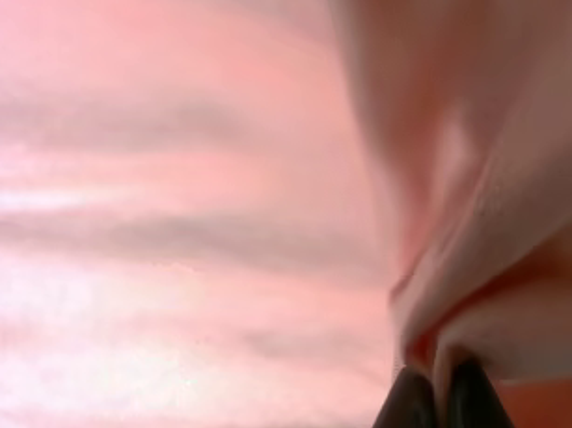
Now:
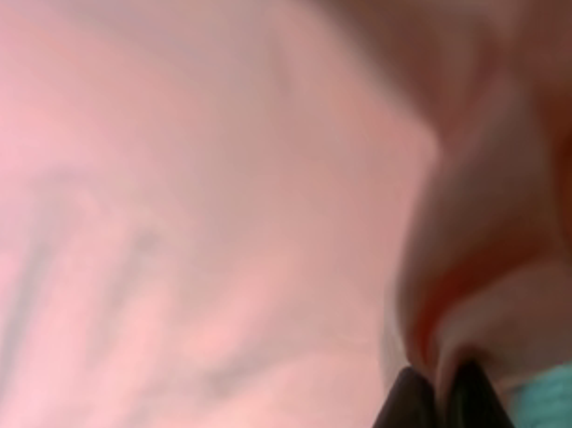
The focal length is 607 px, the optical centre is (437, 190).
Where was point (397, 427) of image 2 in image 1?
on the gripper
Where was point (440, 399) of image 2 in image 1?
on the gripper
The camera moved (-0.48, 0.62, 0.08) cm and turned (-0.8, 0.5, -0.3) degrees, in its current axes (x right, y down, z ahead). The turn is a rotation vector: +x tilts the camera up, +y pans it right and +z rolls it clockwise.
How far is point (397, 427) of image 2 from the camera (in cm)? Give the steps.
Match in image 1: it moves with the camera, so can't triangulate
Estimated depth: about 7.1 cm
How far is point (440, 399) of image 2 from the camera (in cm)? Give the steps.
Match in image 1: it moves with the camera, so can't triangulate
Estimated depth: about 8.5 cm
